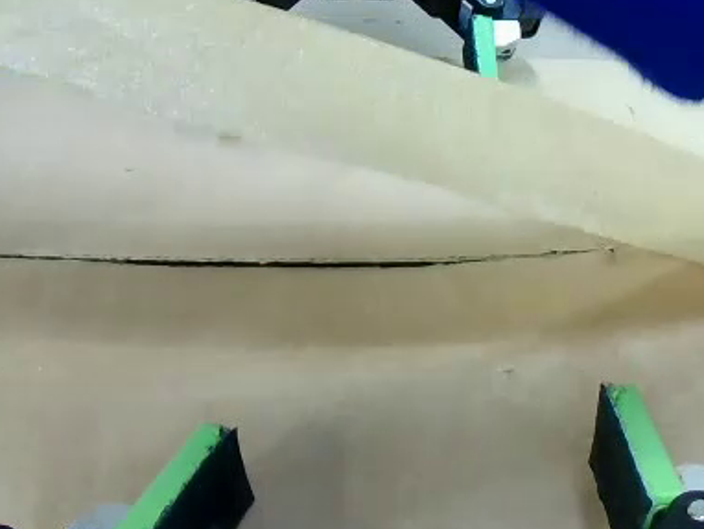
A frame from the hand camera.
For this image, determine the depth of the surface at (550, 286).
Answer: 31.8 cm
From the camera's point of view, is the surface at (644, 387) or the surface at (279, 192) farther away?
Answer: the surface at (279, 192)
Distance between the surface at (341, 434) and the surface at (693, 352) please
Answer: 17.0 cm
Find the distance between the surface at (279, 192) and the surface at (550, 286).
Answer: 15.5 cm
